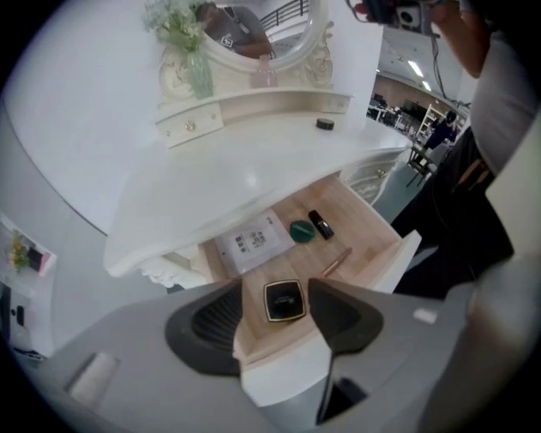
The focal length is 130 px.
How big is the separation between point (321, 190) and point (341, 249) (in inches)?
6.43

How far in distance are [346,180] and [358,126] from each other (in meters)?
0.250

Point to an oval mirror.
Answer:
[261,40]

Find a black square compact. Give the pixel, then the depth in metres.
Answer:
[284,302], 0.211 metres

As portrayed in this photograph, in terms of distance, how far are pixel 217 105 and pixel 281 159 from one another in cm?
26.2

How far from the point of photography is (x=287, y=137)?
0.268m

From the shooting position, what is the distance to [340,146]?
24.8 cm

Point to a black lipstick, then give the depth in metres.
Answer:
(320, 223), 0.290 metres

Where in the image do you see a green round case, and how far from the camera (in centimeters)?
(301, 231), 28.7 centimeters

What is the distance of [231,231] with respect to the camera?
0.288 m

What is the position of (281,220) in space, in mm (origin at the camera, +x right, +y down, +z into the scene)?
(27, 11, 315)

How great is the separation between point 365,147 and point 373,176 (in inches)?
6.58

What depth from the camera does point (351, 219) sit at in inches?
11.00

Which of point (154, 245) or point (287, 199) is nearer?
point (154, 245)

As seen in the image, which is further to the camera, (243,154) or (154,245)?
(243,154)

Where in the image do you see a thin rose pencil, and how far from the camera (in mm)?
(338, 261), 249 mm

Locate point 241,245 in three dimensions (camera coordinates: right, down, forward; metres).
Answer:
(-0.064, 0.064, 0.275)

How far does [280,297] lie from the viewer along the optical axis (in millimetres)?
215

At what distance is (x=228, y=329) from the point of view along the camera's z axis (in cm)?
6.7

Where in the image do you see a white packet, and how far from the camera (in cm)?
[252, 241], 28.1 cm

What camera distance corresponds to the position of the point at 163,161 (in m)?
0.252

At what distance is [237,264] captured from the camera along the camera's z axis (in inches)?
10.12
